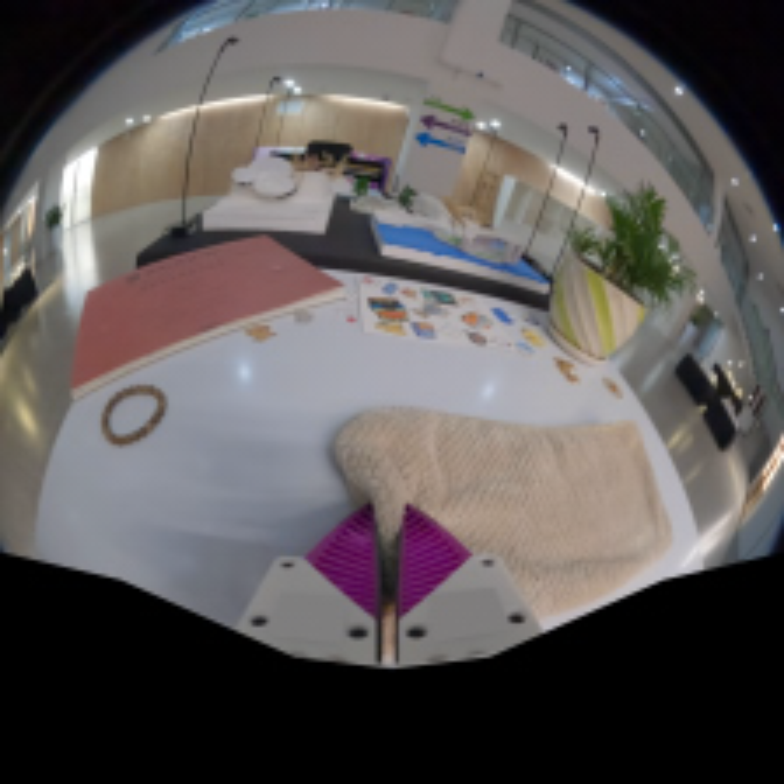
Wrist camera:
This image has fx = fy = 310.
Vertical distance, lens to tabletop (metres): 0.20
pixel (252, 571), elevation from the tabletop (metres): 0.00
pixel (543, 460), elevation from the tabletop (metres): 0.02
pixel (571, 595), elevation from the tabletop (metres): 0.02
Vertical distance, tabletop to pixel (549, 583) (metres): 0.02
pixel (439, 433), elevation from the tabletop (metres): 0.02
